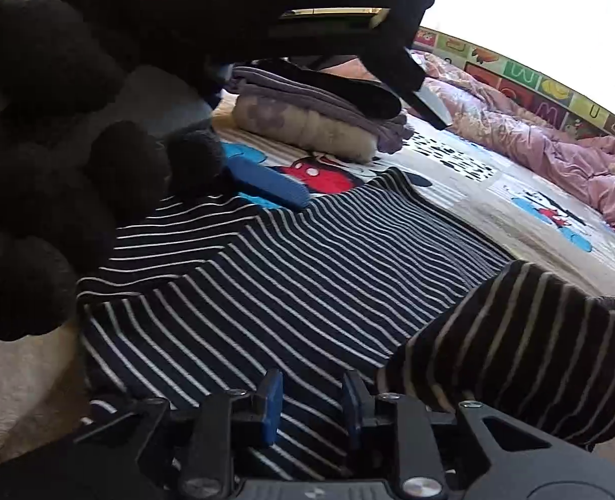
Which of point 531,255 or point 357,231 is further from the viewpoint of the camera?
point 531,255

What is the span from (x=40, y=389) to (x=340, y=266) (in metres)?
0.20

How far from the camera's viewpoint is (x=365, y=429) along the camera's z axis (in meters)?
0.09

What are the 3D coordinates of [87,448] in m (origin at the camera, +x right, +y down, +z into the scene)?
(-0.045, 0.039, 0.058)

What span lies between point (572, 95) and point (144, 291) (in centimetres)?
181.8

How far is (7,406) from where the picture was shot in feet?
0.38

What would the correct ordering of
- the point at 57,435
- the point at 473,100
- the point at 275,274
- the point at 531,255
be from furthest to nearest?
the point at 473,100 → the point at 531,255 → the point at 275,274 → the point at 57,435

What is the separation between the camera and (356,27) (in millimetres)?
111

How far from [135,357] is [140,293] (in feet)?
0.15

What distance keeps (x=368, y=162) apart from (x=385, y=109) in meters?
0.08

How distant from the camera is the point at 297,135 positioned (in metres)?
0.50

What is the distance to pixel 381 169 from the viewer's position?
518mm

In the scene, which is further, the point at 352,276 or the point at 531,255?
the point at 531,255

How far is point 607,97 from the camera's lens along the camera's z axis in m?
1.24

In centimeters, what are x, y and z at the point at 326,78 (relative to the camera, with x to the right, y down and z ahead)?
(2.6, -25.0, 50.6)

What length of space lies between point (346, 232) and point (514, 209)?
0.42 meters

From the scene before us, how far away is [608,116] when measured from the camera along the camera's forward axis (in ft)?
3.89

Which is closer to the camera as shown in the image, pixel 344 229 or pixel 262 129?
pixel 344 229

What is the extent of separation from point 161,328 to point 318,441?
89 mm

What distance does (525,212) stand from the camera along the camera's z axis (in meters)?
0.59

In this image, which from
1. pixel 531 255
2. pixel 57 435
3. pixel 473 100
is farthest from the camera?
pixel 473 100

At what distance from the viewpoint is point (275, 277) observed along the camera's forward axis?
0.721 feet

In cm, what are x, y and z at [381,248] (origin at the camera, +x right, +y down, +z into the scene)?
(5.8, -0.2, 29.4)
